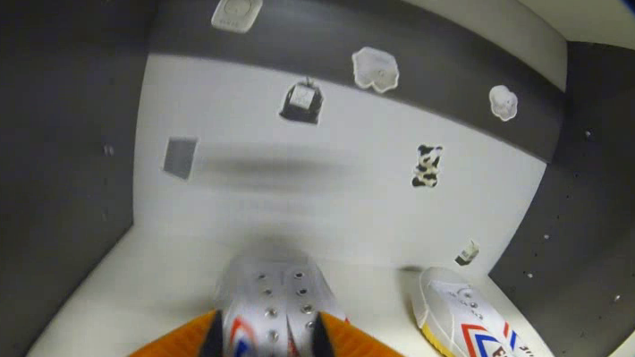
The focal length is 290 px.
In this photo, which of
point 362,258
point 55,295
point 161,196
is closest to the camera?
point 55,295

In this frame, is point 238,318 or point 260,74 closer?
point 238,318

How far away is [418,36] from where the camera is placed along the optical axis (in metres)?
0.24

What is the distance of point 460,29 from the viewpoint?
243 millimetres

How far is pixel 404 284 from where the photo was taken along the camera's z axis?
321 mm

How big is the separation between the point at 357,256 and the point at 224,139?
0.727ft

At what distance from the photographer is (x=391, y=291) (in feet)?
0.99

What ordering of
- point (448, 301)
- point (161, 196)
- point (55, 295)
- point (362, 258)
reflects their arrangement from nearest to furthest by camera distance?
point (55, 295), point (448, 301), point (161, 196), point (362, 258)

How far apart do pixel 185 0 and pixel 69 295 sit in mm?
311

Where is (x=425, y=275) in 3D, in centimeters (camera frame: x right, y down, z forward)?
(12.3, 11.7, 28.4)

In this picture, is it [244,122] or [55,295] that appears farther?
[244,122]

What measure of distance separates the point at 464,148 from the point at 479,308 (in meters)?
0.19

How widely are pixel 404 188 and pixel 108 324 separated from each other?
318 millimetres

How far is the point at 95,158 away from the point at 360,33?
0.26 meters

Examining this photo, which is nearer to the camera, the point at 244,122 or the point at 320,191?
the point at 244,122

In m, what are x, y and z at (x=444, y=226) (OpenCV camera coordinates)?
(0.165, 0.067, 0.339)

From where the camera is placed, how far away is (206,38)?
0.22m

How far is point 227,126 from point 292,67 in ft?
0.29

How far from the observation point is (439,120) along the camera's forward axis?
281 mm

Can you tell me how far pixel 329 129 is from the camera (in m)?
0.27

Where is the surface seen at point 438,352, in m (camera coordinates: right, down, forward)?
(0.123, 0.179, 0.203)

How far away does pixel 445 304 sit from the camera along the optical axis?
8.78 inches

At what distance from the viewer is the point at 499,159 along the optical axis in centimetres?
31.0
